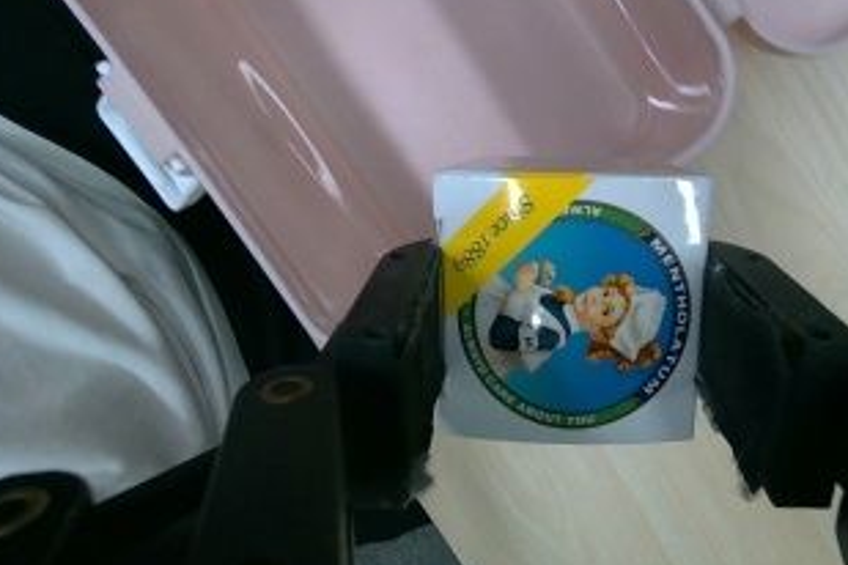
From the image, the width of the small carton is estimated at 3.5 cm.
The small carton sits 8.1 cm from the camera.
